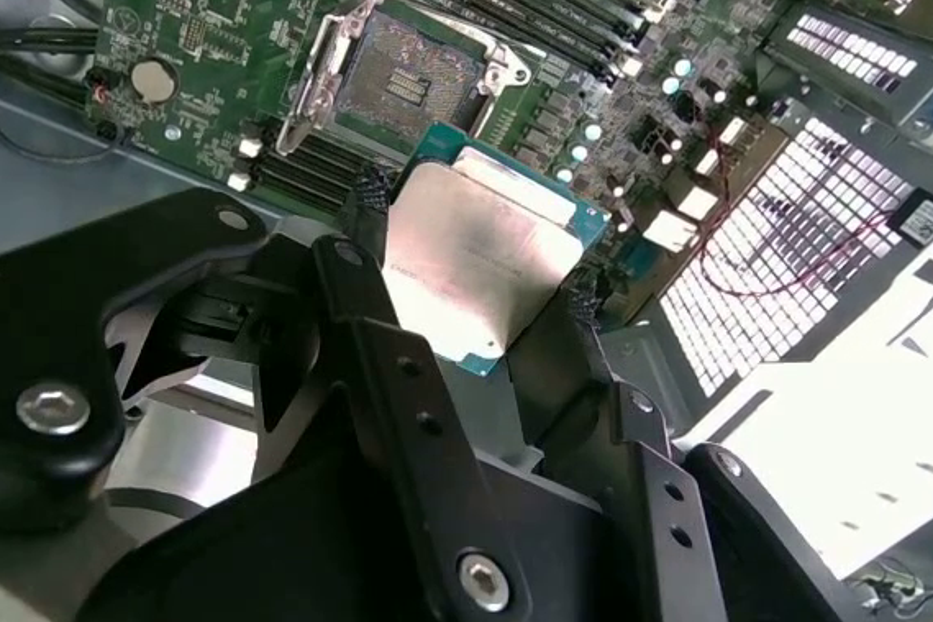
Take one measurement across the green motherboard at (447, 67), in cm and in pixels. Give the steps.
Actual size ≈ 31.6 cm
Edges: (95, 67), (753, 67)
Size in pixels = 753 - 95 = 658 px
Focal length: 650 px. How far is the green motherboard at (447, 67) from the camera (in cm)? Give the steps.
Distance = focal length · actual size / size in pixels = 650 · 31.6 / 658 = 31.2 cm
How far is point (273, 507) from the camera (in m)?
0.069
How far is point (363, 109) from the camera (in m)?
0.322
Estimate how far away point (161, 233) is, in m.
0.094
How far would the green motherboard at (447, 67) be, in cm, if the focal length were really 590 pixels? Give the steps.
Distance = focal length · actual size / size in pixels = 590 · 31.6 / 658 = 28.3 cm
